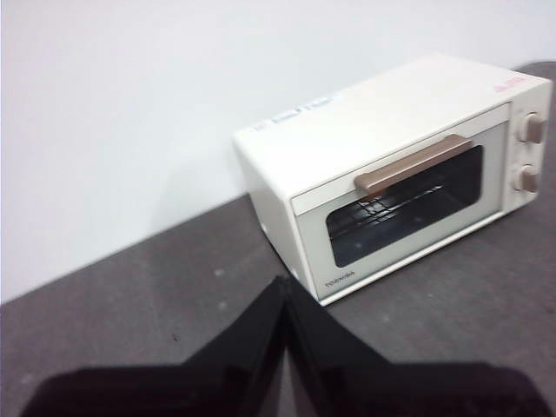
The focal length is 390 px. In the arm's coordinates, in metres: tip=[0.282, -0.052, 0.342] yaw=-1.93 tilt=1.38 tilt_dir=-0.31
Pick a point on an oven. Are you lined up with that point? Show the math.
Oven: at (395, 169)
Going straight down, the gripper lands: below the image
Offset right in the image ≈ 0.090 m
Offset up in the image ≈ 0.284 m
Image right, in the arm's axes = (cos(yaw), sin(yaw)) = (cos(-1.93), sin(-1.93)) = (-0.352, -0.936)
Image up, in the arm's axes = (-sin(yaw), cos(yaw)) = (0.936, -0.352)
Move = offset right × image right + offset up × image up = 0.090 × (-0.352, -0.936) + 0.284 × (0.936, -0.352) = (0.234, -0.184) m
Target = tip + move = (0.282, -0.052) + (0.234, -0.184) = (0.516, -0.236) m
Distance to move = √(0.234² + (-0.184)²) = 0.298 m
Lined up (within 0.02 m)? 0.298 ≥ 0.02, so no
